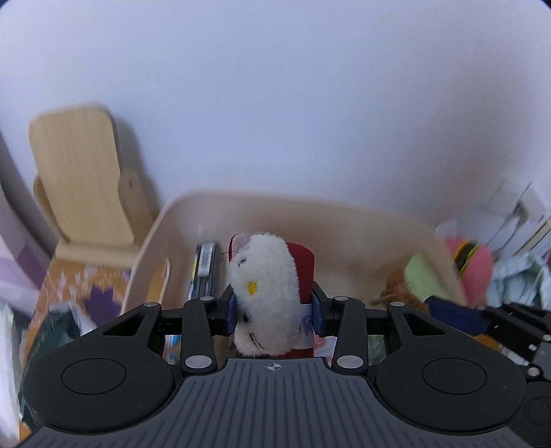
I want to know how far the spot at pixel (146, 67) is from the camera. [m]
0.184 m
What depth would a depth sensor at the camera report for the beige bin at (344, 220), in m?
0.278 m
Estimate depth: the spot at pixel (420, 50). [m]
0.178 m
